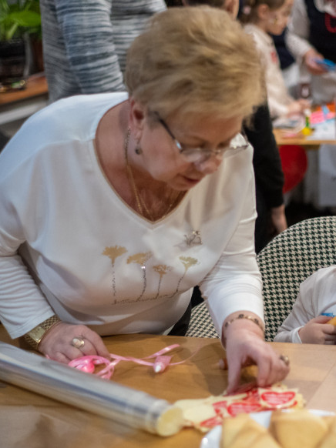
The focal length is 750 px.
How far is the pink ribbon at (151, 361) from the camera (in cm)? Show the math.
Edge pixels: (69, 363), (176, 349)
Actual size ≈ 20.8 cm
Size in the image = √((176 − 69)² + (363 − 349)²) = 108 px
Distance from the camera = focal length × actual size / size in the image = 750 × 20.8 / 108 = 144.4 cm
